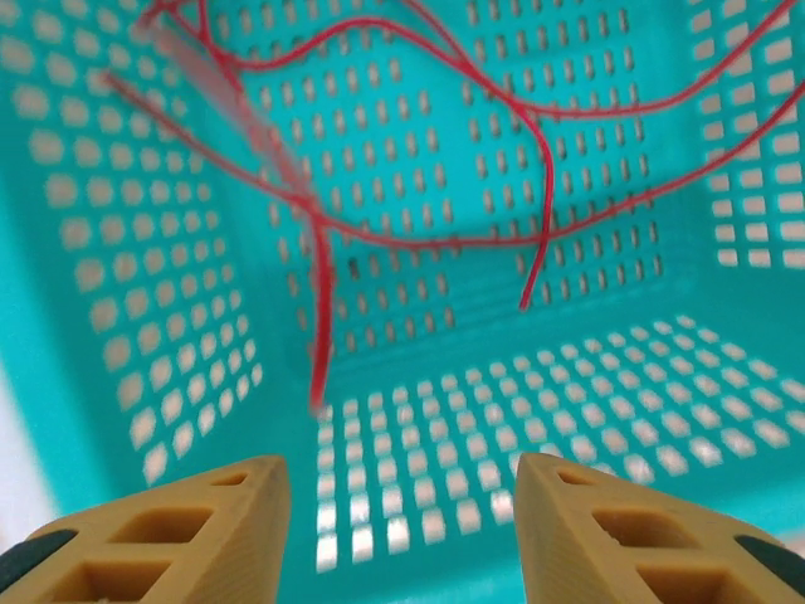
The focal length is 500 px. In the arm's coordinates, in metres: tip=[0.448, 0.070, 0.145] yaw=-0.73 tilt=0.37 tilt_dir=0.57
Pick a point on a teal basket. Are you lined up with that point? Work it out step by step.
Teal basket: at (157, 292)
Where the gripper would land: (375, 343)
Gap right in the image ~ -0.068 m
Gap up in the image ~ 0.030 m
Image right, in the arm's axes = (cos(yaw), sin(yaw)) = (cos(-0.73), sin(-0.73)) = (0.745, -0.667)
Image up, in the arm's axes = (-sin(yaw), cos(yaw)) = (0.667, 0.745)
Move = gap right * image right + gap up * image up = -0.068 * (0.745, -0.667) + 0.030 * (0.667, 0.745) = (-0.031, 0.068) m
New position = tip + move = (0.448, 0.070) + (-0.031, 0.068) = (0.417, 0.138) m
Length of the move = sqrt((-0.031)**2 + 0.068**2) = 0.075 m
Lined up (within 0.02 m)? 0.075 >= 0.02, so no
